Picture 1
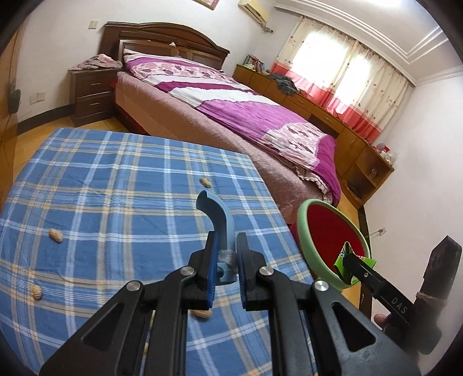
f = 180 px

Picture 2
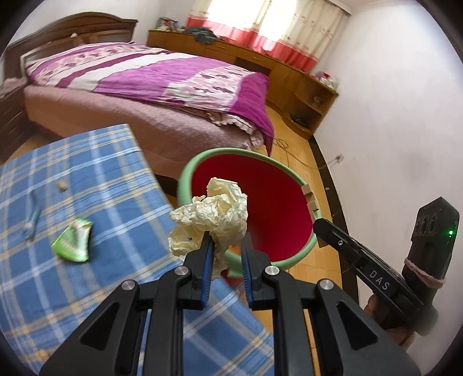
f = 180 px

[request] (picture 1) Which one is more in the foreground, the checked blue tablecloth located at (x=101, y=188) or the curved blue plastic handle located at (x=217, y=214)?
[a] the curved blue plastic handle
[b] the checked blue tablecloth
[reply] a
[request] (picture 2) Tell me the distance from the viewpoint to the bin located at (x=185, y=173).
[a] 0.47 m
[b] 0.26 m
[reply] b
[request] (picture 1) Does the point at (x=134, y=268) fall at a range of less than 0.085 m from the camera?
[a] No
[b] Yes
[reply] a
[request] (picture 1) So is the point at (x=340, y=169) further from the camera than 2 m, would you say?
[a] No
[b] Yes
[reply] b
